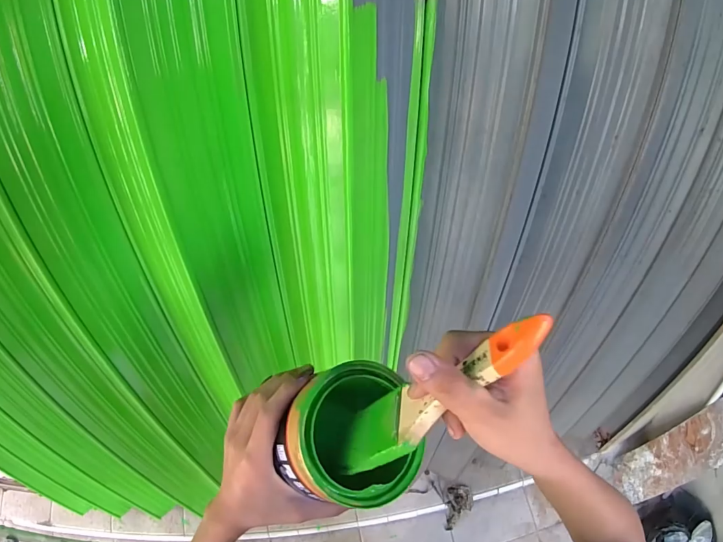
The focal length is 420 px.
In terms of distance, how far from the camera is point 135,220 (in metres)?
0.427

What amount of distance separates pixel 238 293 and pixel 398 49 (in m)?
0.326

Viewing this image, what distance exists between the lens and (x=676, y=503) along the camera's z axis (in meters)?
1.111

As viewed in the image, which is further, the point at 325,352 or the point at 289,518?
the point at 325,352

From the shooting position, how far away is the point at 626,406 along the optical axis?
118.4 cm

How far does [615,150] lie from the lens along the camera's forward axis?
0.421m

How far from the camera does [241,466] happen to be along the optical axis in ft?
0.932

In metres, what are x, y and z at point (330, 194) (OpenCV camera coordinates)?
(-0.030, -0.073, 0.397)

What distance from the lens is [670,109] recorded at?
424mm

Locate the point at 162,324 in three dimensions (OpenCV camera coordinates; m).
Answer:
(-0.275, 0.075, 0.537)

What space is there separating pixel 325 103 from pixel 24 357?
578mm

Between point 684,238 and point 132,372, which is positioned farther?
point 684,238

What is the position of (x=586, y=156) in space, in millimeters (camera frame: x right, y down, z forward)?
(272, -137, 445)

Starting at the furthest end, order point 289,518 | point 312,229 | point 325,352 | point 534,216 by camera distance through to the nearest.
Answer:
point 325,352
point 534,216
point 312,229
point 289,518

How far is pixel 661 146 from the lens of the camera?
1.519 ft

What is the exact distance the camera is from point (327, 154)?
368 mm

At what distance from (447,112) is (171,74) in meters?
0.264

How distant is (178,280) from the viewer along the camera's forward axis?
20.56 inches

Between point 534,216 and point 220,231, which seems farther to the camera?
point 534,216

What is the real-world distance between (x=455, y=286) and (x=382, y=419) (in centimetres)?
31.2

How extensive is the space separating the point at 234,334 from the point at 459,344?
372mm

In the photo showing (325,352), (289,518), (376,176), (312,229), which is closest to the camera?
(289,518)

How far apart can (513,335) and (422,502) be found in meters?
1.265
